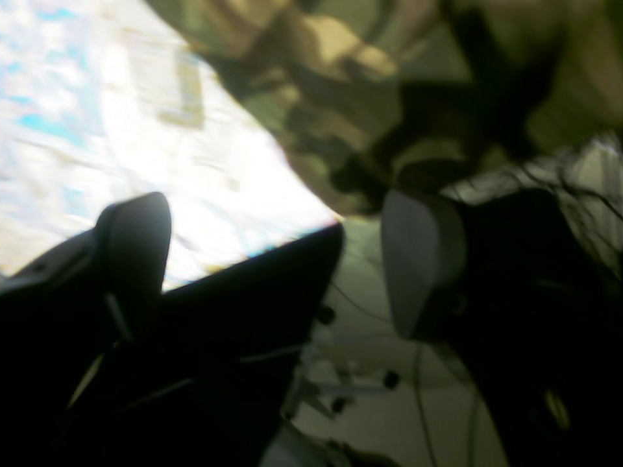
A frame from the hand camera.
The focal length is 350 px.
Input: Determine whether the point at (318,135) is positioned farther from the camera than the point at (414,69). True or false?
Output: True
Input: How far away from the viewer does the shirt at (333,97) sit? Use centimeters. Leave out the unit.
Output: 14.4
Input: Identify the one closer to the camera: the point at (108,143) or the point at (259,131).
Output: point at (259,131)
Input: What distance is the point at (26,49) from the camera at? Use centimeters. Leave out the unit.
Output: 17.5
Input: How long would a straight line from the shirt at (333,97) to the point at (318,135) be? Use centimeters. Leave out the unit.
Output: 1.8
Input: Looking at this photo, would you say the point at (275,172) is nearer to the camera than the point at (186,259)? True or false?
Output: True
